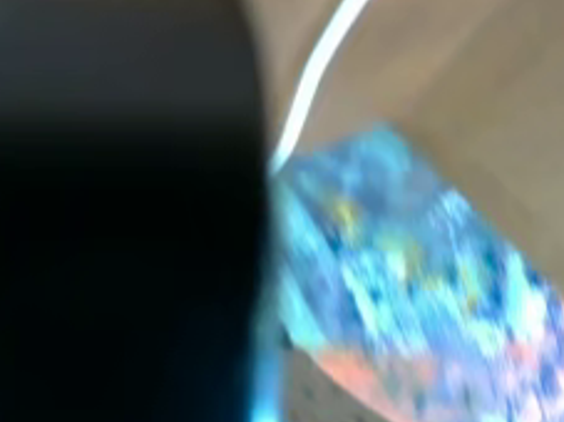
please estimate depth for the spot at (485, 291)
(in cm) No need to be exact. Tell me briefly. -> The distance from the camera to the spot at (485, 291) is 99 cm.
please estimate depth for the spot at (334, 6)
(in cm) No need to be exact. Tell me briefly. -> The distance from the camera to the spot at (334, 6) is 58 cm.
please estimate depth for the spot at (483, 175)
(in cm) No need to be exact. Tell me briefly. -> The distance from the camera to the spot at (483, 175) is 96 cm.
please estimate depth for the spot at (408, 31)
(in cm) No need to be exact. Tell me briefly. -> The distance from the camera to the spot at (408, 31) is 74 cm.
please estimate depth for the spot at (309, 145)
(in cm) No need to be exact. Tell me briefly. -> The distance from the camera to the spot at (309, 145) is 79 cm.
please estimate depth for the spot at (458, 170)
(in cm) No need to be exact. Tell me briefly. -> The distance from the camera to the spot at (458, 170) is 97 cm.
